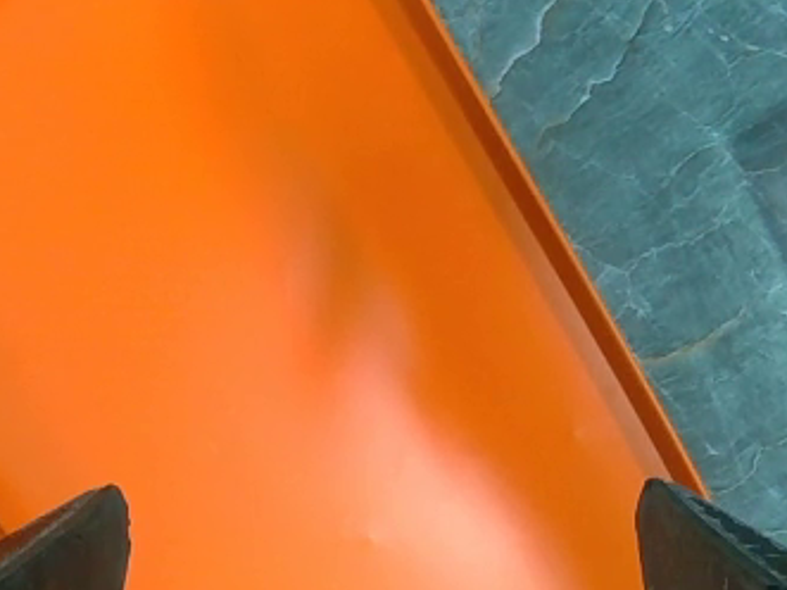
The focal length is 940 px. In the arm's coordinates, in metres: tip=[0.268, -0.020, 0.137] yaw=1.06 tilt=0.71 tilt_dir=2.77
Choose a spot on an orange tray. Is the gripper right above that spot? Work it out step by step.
Orange tray: at (153, 205)
Going straight down, the gripper lands at: (441, 376)
Offset right in the image ≈ -0.083 m
Offset up in the image ≈ 0.050 m
Image right, in the arm's axes = (cos(yaw), sin(yaw)) = (cos(1.06), sin(1.06)) = (0.489, 0.872)
Image up, in the arm's axes = (-sin(yaw), cos(yaw)) = (-0.872, 0.489)
Move = offset right × image right + offset up × image up = -0.083 × (0.489, 0.872) + 0.050 × (-0.872, 0.489) = (-0.084, -0.048) m
Goal = tip + move = (0.268, -0.020) + (-0.084, -0.048) = (0.184, -0.068) m
Length of the move = √((-0.084)² + (-0.048)²) = 0.097 m
Lined up (within 0.02 m)? 0.097 ≥ 0.02, so no
